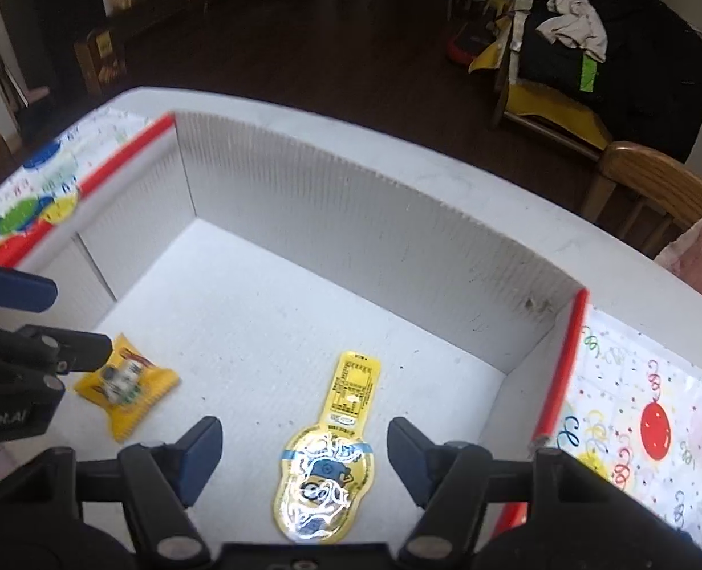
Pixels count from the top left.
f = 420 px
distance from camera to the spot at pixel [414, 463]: 10.4 cm
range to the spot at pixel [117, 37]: 176.6 cm
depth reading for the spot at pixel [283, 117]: 43.3 cm
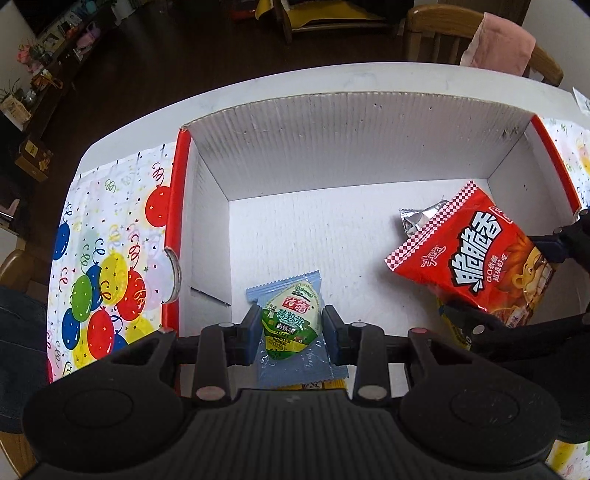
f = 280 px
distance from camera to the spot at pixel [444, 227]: 17.6 cm
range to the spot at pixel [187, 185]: 15.8 cm
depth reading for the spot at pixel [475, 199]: 17.7 cm
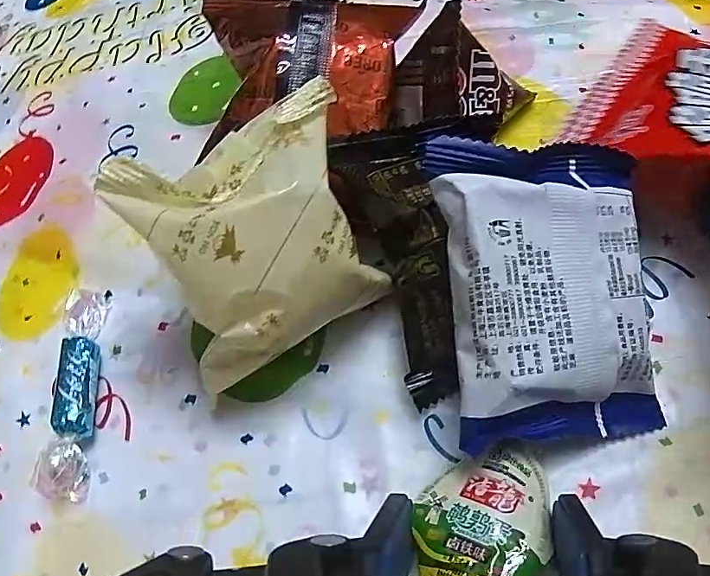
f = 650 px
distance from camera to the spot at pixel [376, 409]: 18.2 cm
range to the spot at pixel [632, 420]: 16.7 cm
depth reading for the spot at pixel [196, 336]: 20.2 cm
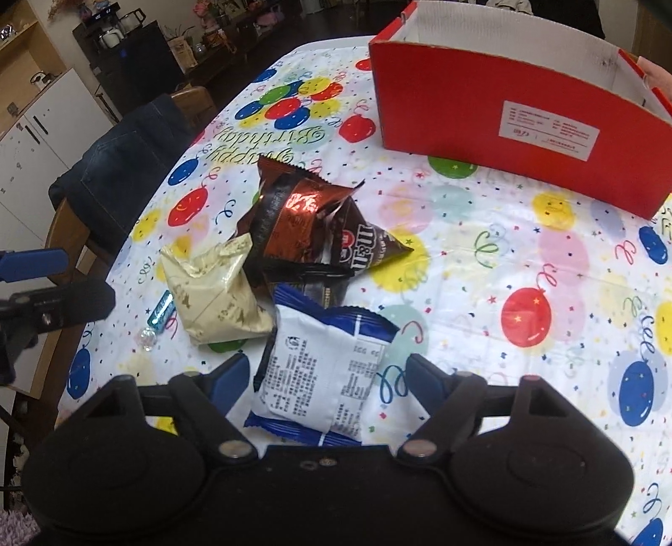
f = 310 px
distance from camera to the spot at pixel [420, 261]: 20.5 cm
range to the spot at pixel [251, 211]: 19.0 cm
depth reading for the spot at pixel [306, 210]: 18.5 cm
